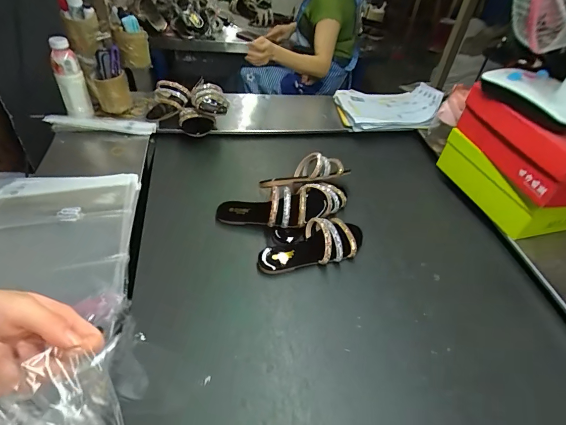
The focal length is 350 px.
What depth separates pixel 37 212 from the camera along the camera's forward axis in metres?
0.713

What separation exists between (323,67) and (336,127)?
36.2 cm

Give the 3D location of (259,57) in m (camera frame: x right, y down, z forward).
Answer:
(-0.081, -0.522, 1.182)

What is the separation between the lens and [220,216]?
812 millimetres

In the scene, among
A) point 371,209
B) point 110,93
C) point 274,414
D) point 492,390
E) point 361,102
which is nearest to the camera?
point 274,414

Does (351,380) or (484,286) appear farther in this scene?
(484,286)

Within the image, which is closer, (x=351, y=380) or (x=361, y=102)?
(x=351, y=380)

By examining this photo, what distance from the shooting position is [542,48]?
734mm

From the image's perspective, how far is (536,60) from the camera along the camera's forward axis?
0.961m

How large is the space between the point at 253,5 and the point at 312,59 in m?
1.295

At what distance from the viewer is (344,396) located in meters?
0.545

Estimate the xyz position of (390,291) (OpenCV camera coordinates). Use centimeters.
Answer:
(21.6, 15.9, 70.0)

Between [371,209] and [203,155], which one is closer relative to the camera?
[371,209]

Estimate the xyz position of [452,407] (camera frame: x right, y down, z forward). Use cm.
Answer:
(26.5, 30.5, 54.8)

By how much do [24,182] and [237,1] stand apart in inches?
81.61

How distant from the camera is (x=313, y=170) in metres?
0.887

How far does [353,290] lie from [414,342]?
0.139 m

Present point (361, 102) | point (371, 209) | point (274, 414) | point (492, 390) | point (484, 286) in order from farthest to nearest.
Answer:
1. point (361, 102)
2. point (371, 209)
3. point (484, 286)
4. point (492, 390)
5. point (274, 414)

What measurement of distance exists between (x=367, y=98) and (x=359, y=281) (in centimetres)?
74.3

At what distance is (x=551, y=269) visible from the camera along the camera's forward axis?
0.750 m

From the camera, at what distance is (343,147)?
1074mm

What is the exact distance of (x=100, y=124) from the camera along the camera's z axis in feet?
3.123

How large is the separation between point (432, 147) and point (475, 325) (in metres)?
0.553
